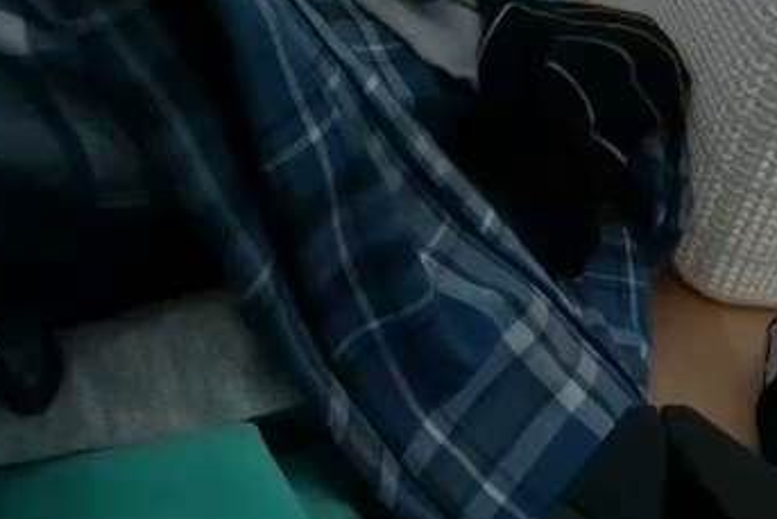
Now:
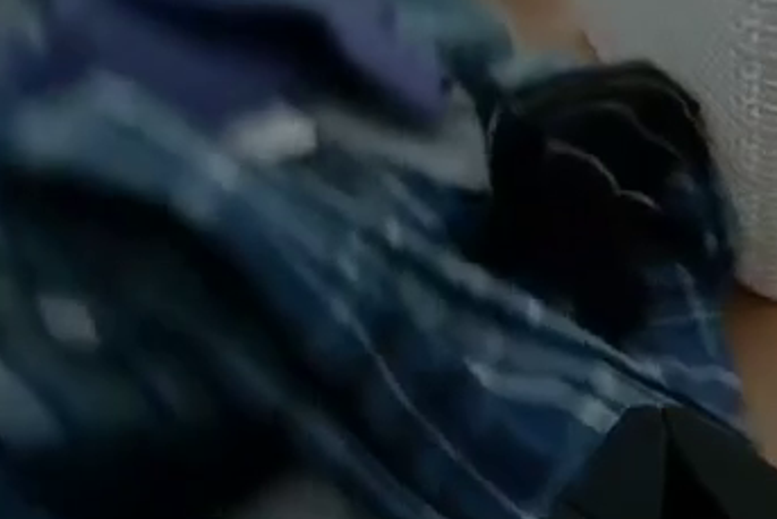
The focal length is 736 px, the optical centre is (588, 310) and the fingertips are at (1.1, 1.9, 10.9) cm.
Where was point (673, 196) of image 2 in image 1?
[642, 159]
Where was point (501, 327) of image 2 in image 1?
[453, 221]
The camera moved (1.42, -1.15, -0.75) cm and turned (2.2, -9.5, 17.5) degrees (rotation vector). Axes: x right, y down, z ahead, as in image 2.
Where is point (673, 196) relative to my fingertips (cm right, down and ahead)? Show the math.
In image 1: (642, 159)
Lens distortion: small
Corrected for the turn = (642, 159) rotated by (-2.2, 9.5, -17.5) degrees = (720, 157)
Parallax in x = 720 - 673 = 47 px
Pixels from centre = 720 - 588 = 132 px
Depth = (focal length * move right - pixels from centre * move ahead) / parallax = (736 * 1.42 - 132 * (-0.75)) / 47 = (1045.12 - (-99)) / 47 = 1144.12 / 47 = 24.3 cm
Right of the camera = (x - centre x) * depth / focal length = (673 - 588) * 24.3 / 736 = 2.8 cm
Down from the camera = (y - centre y) * depth / focal length = (196 - 310) * 24.3 / 736 = -3.8 cm
Offset = (right, down, depth) - fingertips = (2.8, -3.8, 24.3) - (1.1, 1.9, 10.9) = (1.7, -5.7, 13.4) cm
Is that point where the fingertips would close? no
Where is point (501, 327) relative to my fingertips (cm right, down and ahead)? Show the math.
In image 1: (453, 221)
Lens distortion: small
Corrected for the turn = (453, 221) rotated by (-2.2, 9.5, -17.5) degrees = (559, 276)
Parallax in x = 559 - 501 = 58 px
Pixels from centre = 559 - 588 = -29 px
Depth = (focal length * move right - pixels from centre * move ahead) / parallax = (736 * 1.42 - (-29) * (-0.75)) / 58 = (1045.12 - 21.75) / 58 = 1023.37 / 58 = 17.6 cm
Right of the camera = (x - centre x) * depth / focal length = (501 - 588) * 17.6 / 736 = -2.1 cm
Down from the camera = (y - centre y) * depth / focal length = (327 - 310) * 17.6 / 736 = 0.4 cm
Offset = (right, down, depth) - fingertips = (-2.1, 0.4, 17.6) - (1.1, 1.9, 10.9) = (-3.2, -1.5, 6.7) cm
Is that point where the fingertips would close? no
